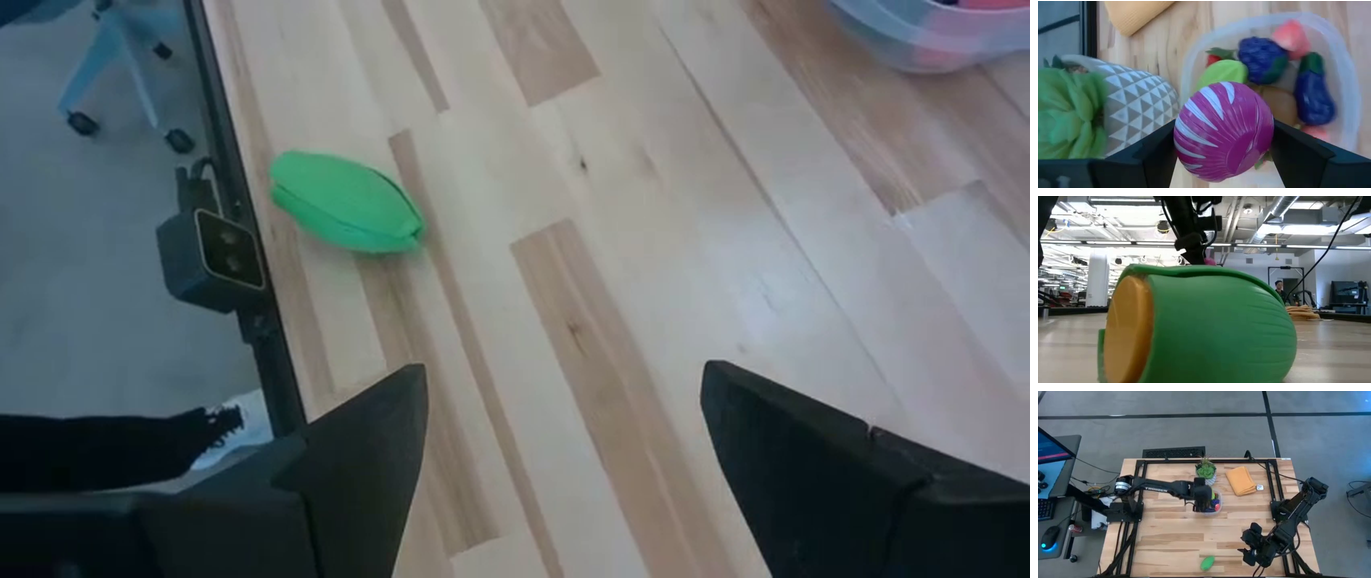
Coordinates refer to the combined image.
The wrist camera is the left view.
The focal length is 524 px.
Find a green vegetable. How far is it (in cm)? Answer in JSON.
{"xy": [348, 203], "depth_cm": 27.6}
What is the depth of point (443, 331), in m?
0.285
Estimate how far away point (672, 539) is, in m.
0.236
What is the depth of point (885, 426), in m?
0.230
